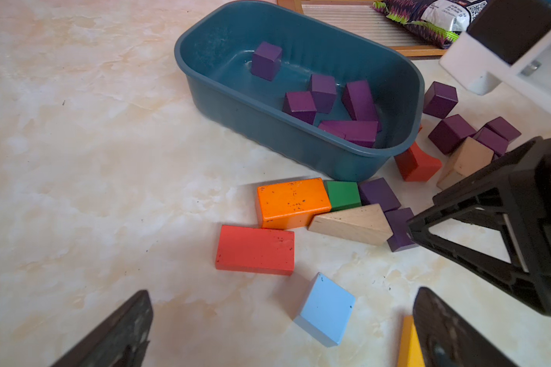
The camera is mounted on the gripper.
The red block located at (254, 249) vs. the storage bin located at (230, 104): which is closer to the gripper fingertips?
The red block.
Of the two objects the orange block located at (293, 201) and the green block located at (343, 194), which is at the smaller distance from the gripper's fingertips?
The orange block.
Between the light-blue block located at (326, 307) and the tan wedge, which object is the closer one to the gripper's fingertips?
The light-blue block.
